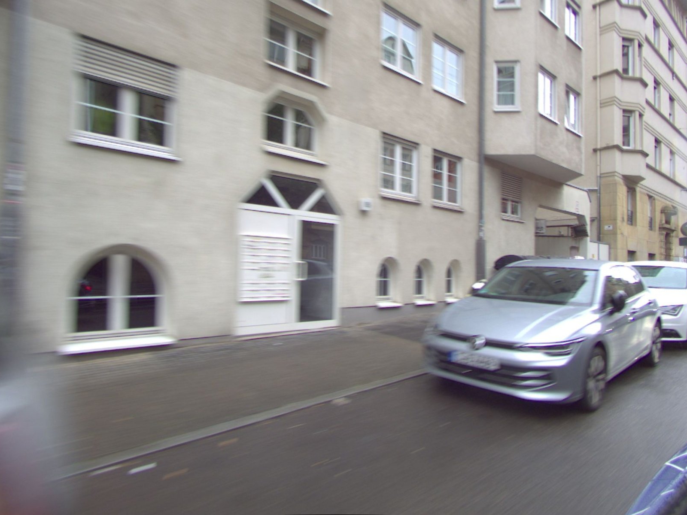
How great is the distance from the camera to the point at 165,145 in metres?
6.07

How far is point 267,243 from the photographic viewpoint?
7115mm

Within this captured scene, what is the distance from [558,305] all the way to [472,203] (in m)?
6.83

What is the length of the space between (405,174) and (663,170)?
21012 millimetres

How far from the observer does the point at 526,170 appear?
515 inches

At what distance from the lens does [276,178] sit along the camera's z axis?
337 inches

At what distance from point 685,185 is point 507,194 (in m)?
21.8

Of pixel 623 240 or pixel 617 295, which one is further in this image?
pixel 623 240

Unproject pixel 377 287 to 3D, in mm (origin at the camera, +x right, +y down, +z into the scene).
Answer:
(765, 657, 9597)

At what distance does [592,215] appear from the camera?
16.5 m

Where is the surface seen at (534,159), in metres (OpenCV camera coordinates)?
(5.40, -2.67, 12.13)

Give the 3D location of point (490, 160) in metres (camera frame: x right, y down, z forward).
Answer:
(4.01, -2.55, 11.70)

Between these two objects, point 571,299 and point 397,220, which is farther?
point 397,220

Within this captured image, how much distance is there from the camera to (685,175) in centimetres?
2695

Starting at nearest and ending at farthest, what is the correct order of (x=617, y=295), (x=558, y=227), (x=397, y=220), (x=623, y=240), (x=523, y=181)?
1. (x=617, y=295)
2. (x=397, y=220)
3. (x=523, y=181)
4. (x=623, y=240)
5. (x=558, y=227)

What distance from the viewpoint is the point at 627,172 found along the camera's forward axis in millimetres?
19219

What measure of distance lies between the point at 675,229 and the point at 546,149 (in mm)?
17858

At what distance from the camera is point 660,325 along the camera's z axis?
20.3 ft

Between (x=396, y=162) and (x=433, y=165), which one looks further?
(x=433, y=165)

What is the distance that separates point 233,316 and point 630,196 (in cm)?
2119

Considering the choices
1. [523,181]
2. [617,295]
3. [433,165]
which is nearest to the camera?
[617,295]

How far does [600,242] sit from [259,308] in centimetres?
1581

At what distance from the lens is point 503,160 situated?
39.8 ft
